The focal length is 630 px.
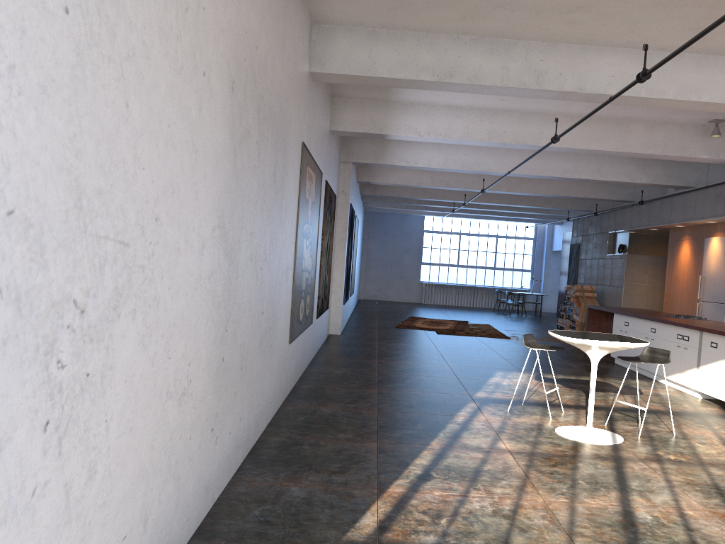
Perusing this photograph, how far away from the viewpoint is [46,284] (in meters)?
1.65

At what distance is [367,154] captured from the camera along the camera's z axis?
40.9 ft

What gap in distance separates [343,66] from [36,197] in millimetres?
5514

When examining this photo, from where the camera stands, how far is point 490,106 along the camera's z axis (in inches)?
372

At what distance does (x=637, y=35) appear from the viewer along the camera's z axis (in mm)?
6345

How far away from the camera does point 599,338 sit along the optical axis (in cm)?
569

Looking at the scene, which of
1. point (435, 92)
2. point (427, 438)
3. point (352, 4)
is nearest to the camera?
point (427, 438)

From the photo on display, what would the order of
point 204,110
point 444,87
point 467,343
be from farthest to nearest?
point 467,343 → point 444,87 → point 204,110

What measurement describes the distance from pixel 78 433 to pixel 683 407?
24.2 feet

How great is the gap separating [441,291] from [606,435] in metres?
19.6

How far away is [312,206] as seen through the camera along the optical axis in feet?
25.8

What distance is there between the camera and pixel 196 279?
3.03 metres

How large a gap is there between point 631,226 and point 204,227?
13.6m

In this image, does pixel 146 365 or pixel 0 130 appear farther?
pixel 146 365

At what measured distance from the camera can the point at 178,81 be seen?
8.42ft

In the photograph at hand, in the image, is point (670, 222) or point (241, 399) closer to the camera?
point (241, 399)

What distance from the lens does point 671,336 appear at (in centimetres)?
910

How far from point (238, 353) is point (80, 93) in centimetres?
256

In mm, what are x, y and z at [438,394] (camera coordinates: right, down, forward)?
(585, 1280, 7402)

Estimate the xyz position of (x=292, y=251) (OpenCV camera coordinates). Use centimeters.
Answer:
(-98, -34, 638)

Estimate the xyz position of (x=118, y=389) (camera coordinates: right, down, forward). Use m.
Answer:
(-0.94, 0.36, 2.18)

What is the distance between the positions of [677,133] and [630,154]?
0.75 metres

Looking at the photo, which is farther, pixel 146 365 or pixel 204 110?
pixel 204 110
